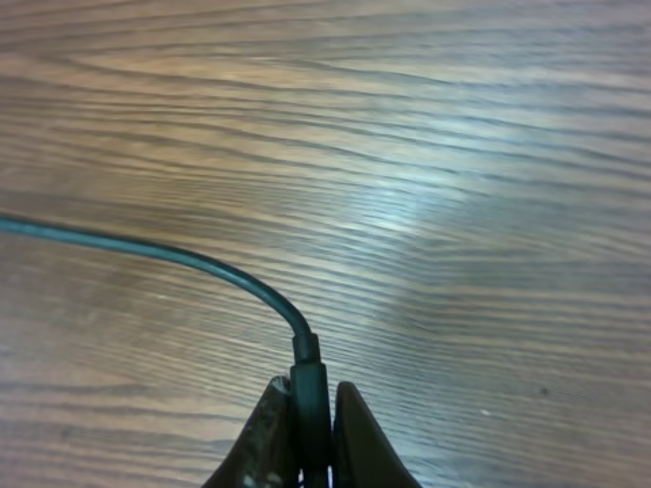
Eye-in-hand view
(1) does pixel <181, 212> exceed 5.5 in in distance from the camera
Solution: Yep
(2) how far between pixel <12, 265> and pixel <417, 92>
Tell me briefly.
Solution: 9.1 in or so.
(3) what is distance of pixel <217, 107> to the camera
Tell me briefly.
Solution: 8.2 in or so.
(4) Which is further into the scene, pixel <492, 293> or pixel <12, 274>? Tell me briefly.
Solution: Pixel <12, 274> lies farther out.
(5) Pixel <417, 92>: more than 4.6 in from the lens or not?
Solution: Yep
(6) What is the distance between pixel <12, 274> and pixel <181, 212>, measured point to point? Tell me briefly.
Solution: My estimate is 4.4 in.
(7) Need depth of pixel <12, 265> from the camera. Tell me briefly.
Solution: 9.5 in.
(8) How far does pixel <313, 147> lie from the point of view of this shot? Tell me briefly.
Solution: 7.8 in from the camera.
